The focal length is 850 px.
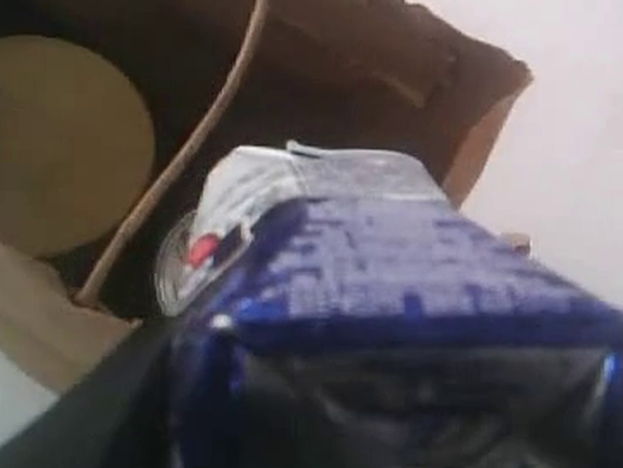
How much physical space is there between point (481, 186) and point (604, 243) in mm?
91

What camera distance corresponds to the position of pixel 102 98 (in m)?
0.35

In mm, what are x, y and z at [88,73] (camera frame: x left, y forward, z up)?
(89, 347, 65)

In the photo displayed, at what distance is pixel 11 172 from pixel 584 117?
0.40 meters

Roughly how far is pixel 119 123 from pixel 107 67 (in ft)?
0.08

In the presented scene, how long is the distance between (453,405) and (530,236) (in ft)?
1.55

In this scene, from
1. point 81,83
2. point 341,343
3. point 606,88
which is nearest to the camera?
point 341,343

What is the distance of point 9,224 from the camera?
32.0cm

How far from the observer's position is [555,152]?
570 millimetres

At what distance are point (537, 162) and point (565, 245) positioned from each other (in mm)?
60

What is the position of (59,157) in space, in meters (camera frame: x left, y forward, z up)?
(0.096, 0.333, 0.030)

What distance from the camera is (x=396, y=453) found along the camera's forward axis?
0.09m

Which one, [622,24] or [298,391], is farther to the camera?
[622,24]

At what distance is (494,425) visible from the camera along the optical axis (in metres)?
0.09

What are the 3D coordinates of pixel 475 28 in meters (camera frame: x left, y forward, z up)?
(-0.117, 0.592, 0.147)

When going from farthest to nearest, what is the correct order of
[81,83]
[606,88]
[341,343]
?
1. [606,88]
2. [81,83]
3. [341,343]

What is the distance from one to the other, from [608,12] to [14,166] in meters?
0.47

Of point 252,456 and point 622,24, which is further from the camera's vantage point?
point 622,24

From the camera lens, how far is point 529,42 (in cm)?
59.5

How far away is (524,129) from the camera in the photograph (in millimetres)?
570

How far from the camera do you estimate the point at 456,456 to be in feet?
0.29

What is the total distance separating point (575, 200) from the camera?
1.836 ft
